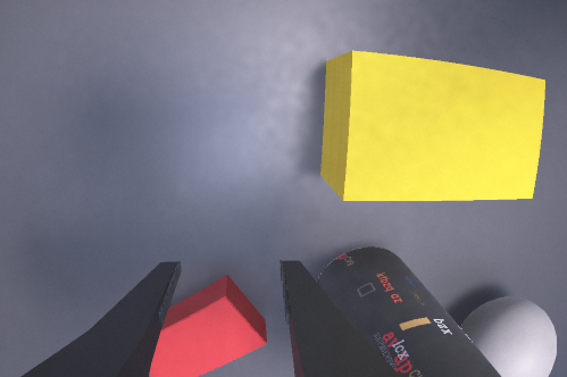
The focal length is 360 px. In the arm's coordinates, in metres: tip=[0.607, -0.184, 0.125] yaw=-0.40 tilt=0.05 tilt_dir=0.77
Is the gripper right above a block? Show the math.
Block: pixel (206, 333)
Where the gripper would land: (234, 217)
Gap right in the image ≈ -0.015 m
Gap up in the image ≈ -0.052 m
Image right, in the arm's axes = (cos(yaw), sin(yaw)) = (cos(-0.40), sin(-0.40)) = (0.921, -0.389)
Image up, in the arm's axes = (-sin(yaw), cos(yaw)) = (0.389, 0.921)
Move = gap right × image right + gap up × image up = -0.015 × (0.921, -0.389) + (-0.052) × (0.389, 0.921) = (-0.034, -0.042) m
Target = tip + move = (0.607, -0.184) + (-0.034, -0.042) = (0.573, -0.226) m
Length of the move = √((-0.034)² + (-0.042)²) = 0.054 m
Lined up (within 0.02 m)? 0.054 ≥ 0.02, so no
